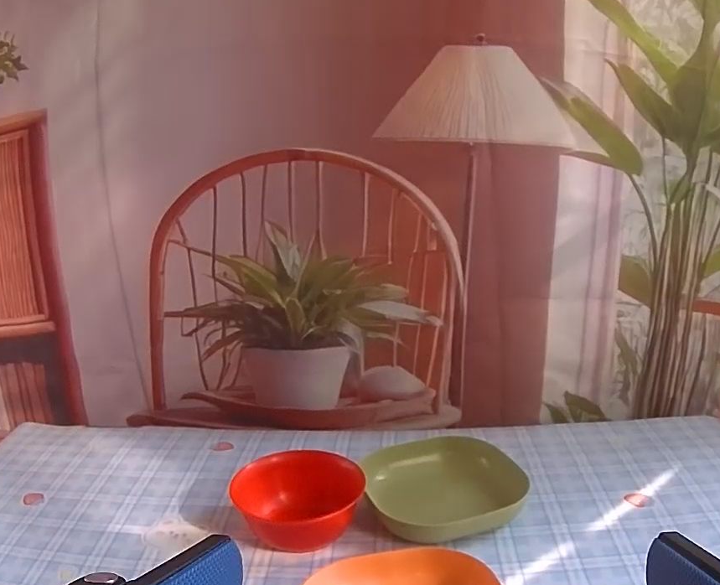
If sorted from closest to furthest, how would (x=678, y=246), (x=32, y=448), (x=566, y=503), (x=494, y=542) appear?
(x=494, y=542) < (x=566, y=503) < (x=32, y=448) < (x=678, y=246)

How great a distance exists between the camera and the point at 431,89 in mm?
732

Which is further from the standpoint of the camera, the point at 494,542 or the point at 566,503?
the point at 566,503

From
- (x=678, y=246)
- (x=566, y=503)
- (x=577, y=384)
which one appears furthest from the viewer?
(x=577, y=384)

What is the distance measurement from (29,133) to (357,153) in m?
0.453

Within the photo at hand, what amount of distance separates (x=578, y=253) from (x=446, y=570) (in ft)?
1.598

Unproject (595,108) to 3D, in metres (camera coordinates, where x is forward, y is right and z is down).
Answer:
(0.729, 0.287, -0.241)

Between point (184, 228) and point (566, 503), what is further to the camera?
point (184, 228)

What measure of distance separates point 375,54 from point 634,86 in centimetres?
32.7

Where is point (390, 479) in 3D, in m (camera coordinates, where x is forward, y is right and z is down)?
(0.591, 0.028, 0.182)

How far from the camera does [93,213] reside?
0.787 meters

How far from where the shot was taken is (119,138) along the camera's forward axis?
0.762m

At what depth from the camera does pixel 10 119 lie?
75.1 centimetres

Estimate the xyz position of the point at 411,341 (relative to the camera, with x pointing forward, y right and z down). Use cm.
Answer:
(82.4, 6.7, 6.5)

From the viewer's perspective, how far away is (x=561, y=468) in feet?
2.022

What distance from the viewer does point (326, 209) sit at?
0.777m

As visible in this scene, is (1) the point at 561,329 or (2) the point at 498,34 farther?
(1) the point at 561,329

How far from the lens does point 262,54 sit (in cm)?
73.1

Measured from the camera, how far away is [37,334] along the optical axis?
828 millimetres

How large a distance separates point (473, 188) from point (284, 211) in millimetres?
236

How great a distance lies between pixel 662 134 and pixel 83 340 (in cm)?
83.4

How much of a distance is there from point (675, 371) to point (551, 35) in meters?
0.497

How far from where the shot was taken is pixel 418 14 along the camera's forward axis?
2.326 ft
